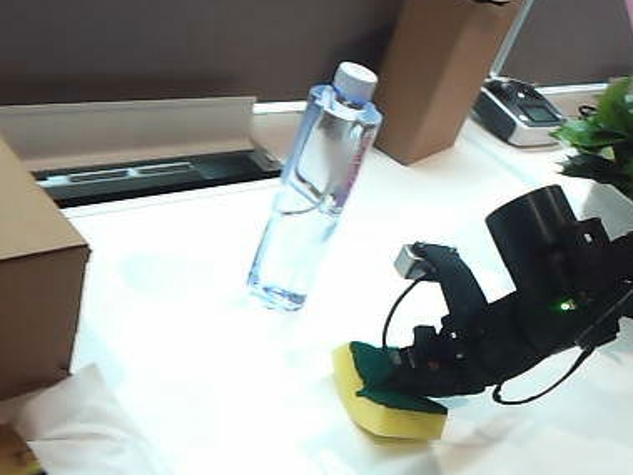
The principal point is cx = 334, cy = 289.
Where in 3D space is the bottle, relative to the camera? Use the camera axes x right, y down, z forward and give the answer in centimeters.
(0.5, -13.3, 59.9)
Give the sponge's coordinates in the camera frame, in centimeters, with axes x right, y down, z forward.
(4.4, 10.0, 60.8)
